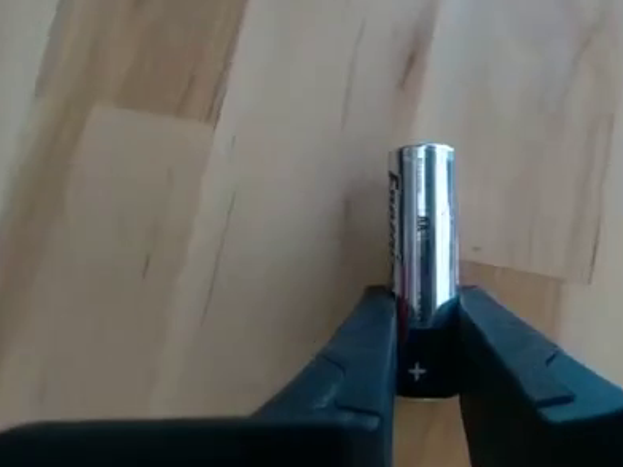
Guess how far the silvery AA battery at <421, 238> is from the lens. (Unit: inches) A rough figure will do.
3 in.
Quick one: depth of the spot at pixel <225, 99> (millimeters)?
102 mm.
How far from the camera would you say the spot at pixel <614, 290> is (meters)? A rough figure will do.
0.09 m.
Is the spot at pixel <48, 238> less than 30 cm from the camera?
Yes.
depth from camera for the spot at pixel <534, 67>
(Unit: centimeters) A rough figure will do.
9 cm.
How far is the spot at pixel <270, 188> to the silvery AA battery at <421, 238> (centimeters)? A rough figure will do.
3 cm.
